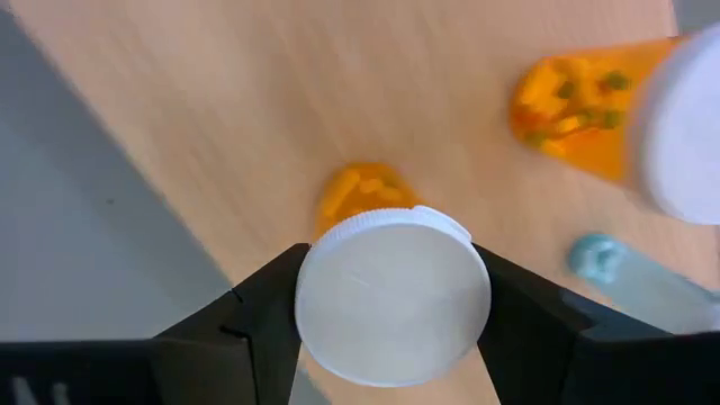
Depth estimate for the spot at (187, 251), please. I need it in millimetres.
189 mm
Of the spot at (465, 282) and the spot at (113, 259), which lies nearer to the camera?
The spot at (465, 282)
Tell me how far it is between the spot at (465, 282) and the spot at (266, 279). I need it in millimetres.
43 mm
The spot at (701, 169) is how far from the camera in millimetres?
78 mm
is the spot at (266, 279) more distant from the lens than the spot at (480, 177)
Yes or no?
No
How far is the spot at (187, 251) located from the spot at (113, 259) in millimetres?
37 mm
